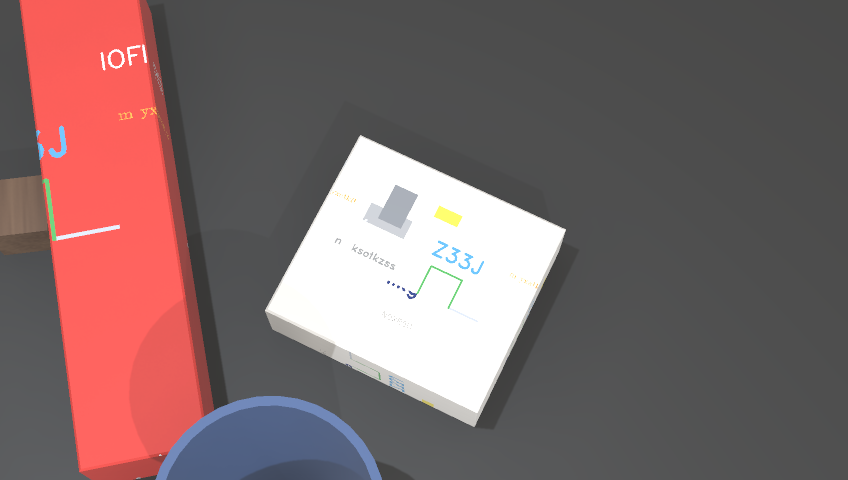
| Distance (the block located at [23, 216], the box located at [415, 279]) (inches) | 5.9 |
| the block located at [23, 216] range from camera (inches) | 20.4 |
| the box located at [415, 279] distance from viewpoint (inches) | 19.8 |
